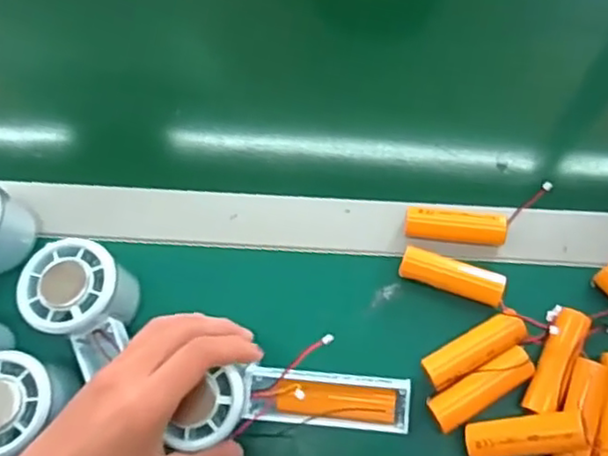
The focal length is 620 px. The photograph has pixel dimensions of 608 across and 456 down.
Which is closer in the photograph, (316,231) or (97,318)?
(97,318)

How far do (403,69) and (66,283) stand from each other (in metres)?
0.928

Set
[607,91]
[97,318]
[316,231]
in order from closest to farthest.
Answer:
[97,318] < [316,231] < [607,91]

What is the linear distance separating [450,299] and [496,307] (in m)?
0.032

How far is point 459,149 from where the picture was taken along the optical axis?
1219 mm

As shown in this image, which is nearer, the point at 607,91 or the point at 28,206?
the point at 28,206

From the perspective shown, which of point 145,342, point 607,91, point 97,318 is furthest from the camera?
point 607,91

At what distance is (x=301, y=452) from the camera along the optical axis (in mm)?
423

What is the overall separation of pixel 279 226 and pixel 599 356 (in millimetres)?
237

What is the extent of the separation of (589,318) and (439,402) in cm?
11.5

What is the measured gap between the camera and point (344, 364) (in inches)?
16.97

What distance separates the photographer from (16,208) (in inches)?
19.11

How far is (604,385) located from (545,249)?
9.7cm

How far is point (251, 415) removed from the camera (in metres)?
0.387

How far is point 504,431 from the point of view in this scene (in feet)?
1.260

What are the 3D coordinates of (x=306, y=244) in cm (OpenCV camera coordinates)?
(0.4, 1.0, 46.3)

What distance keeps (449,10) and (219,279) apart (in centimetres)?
86.0

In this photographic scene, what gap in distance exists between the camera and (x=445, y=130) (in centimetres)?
122.0

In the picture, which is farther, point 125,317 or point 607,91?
point 607,91

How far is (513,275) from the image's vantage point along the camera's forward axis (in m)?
0.440

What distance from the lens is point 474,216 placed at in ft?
1.445

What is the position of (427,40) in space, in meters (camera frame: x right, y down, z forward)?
(0.242, -0.368, 1.163)

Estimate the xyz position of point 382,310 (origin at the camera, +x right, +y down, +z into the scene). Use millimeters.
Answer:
(56, 55, 439)
